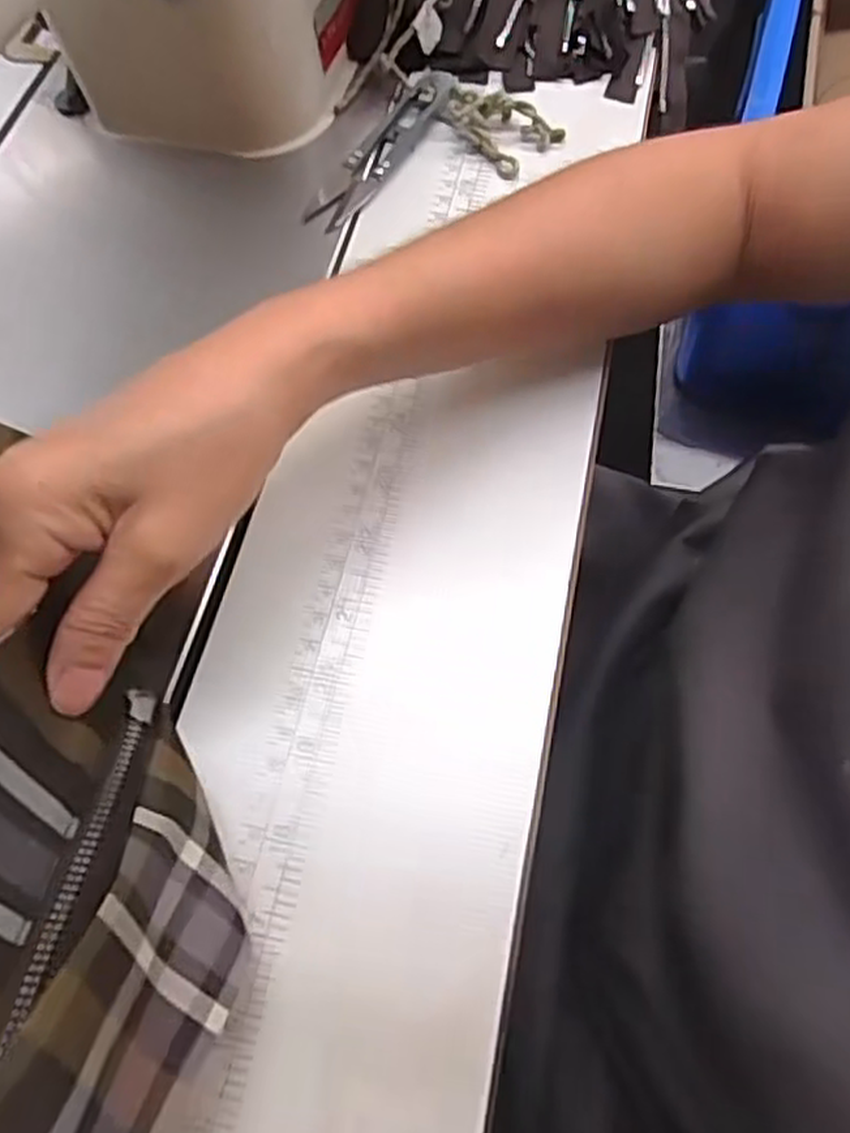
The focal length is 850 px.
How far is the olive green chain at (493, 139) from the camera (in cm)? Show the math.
Edge pixels: (458, 84), (540, 153)
Physical size ~ 5.1 cm
Size in pixels = sqrt((540 - 458)**2 + (153 - 84)**2) = 107 px
Distance from the camera = focal length * physical size / size in pixels = 850 * 5.1 / 107 = 40.5 cm
